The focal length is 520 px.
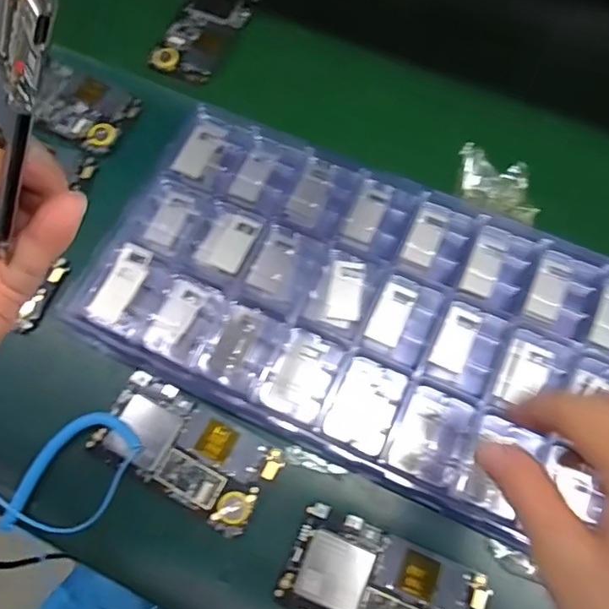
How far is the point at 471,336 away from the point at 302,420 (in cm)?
12.9

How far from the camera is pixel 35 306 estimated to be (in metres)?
0.408

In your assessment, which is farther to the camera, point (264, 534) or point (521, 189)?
point (521, 189)

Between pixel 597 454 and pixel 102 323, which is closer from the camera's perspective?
pixel 597 454

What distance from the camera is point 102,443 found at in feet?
1.202

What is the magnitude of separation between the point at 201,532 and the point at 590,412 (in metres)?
0.270

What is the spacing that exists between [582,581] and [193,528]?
26.4 cm

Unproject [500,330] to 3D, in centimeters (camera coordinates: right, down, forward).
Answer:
(13.6, 1.8, 35.7)

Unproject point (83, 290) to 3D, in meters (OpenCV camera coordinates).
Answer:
(-0.156, -0.009, 0.371)

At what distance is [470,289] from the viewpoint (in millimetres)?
367

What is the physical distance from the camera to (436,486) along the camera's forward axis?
0.331 m

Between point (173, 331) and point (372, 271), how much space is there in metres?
0.146

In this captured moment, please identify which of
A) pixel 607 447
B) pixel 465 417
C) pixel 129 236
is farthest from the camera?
pixel 129 236

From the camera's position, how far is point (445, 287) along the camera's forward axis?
367mm

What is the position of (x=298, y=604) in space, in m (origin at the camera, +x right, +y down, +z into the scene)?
(-0.004, 0.194, 0.333)

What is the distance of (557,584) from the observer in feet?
0.541

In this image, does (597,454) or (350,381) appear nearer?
(597,454)

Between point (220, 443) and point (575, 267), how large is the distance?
28.2 centimetres

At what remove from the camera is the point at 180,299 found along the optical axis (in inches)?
14.70

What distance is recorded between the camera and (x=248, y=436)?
367 mm

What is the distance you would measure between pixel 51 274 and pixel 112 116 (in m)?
0.154

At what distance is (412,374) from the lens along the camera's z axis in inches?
13.69

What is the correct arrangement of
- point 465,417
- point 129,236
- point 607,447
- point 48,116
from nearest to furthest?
point 607,447, point 465,417, point 129,236, point 48,116
